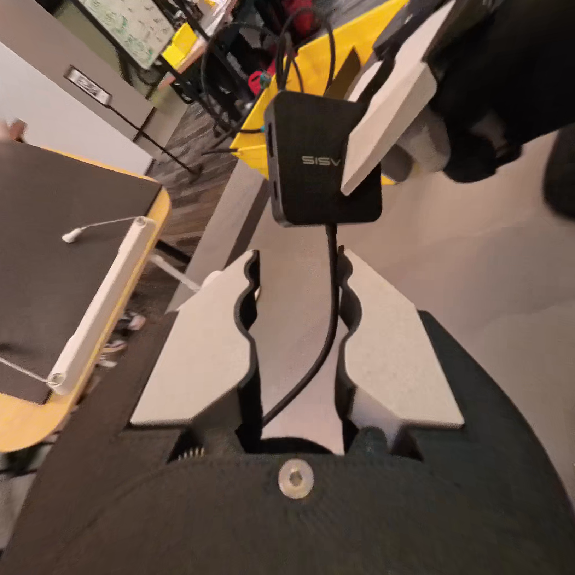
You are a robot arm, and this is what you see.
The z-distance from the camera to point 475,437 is 58 mm.
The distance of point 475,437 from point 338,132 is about 135 mm.
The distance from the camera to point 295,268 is 411 mm.
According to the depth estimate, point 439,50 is 121 mm from the camera.
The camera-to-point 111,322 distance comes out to 339 mm.
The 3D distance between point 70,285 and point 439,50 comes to 402 mm.
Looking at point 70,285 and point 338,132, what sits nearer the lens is point 338,132.
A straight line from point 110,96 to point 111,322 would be 3046 mm long.
